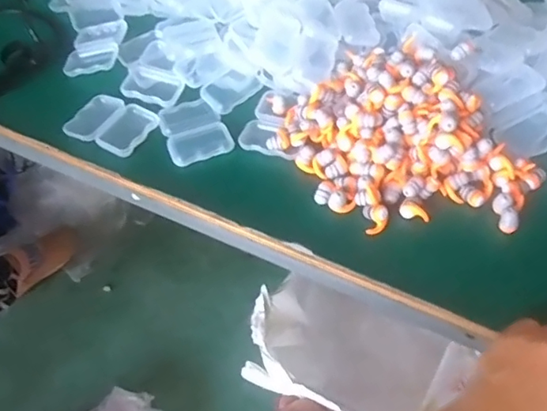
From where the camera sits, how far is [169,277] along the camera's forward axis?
1.25 m

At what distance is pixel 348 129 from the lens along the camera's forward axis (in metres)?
0.46

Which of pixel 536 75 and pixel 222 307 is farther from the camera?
pixel 222 307

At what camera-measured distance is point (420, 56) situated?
0.48 m

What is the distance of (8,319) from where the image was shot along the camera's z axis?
3.781 ft

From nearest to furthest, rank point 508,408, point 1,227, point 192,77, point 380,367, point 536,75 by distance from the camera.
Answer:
1. point 508,408
2. point 536,75
3. point 192,77
4. point 380,367
5. point 1,227

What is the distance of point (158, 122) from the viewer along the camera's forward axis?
506 millimetres

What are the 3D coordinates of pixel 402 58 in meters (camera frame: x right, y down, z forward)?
(0.111, -0.126, 0.467)

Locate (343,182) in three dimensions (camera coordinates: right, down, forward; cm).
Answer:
(5.7, -1.9, 44.1)

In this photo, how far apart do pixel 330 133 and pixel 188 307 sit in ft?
2.78

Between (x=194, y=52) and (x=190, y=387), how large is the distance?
0.80 m

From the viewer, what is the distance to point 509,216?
408 mm

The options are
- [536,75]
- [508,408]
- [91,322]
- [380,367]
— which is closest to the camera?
[508,408]

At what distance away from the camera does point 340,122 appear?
0.46 m

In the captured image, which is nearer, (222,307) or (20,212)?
(222,307)

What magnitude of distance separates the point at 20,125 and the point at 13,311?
73.6 centimetres

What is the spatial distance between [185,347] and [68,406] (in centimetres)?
25.7

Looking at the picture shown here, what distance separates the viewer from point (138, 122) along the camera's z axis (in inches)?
20.08

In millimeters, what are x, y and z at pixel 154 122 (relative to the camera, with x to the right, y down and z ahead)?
(-109, -77, 501)

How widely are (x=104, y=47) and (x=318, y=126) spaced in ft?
0.82

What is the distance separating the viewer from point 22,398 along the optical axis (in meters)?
1.04

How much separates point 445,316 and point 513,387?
9.3 cm

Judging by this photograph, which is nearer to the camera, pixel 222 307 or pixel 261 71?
pixel 261 71
